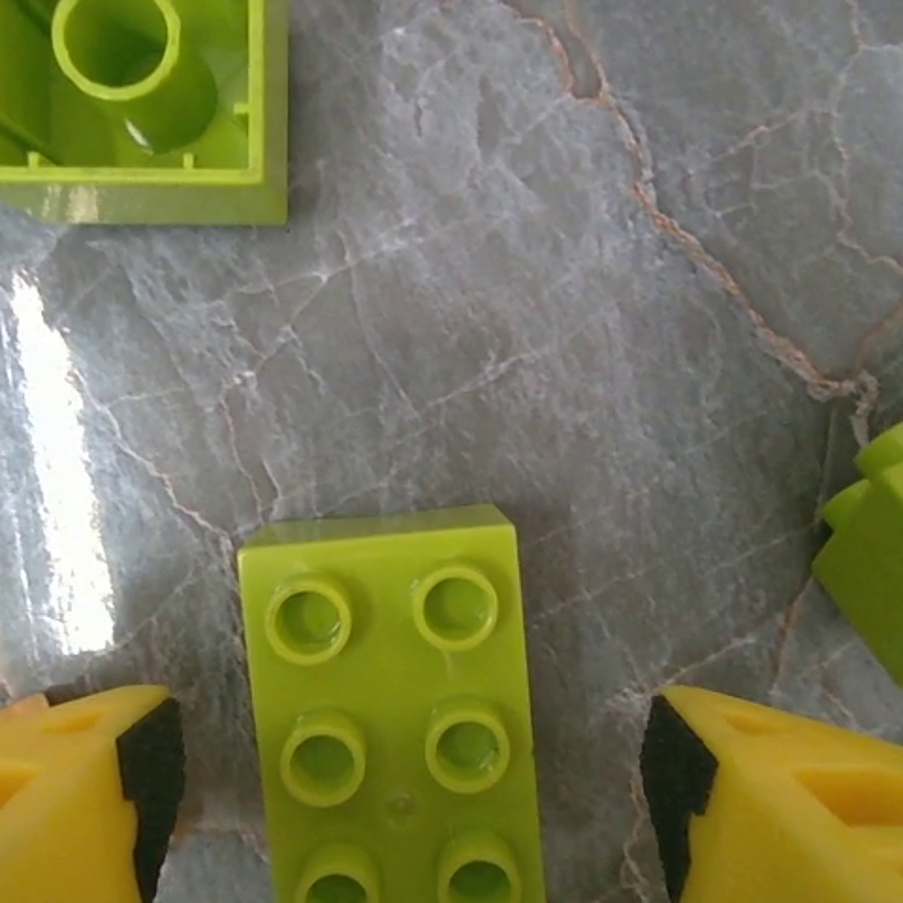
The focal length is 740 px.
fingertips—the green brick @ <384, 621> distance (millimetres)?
20 mm.
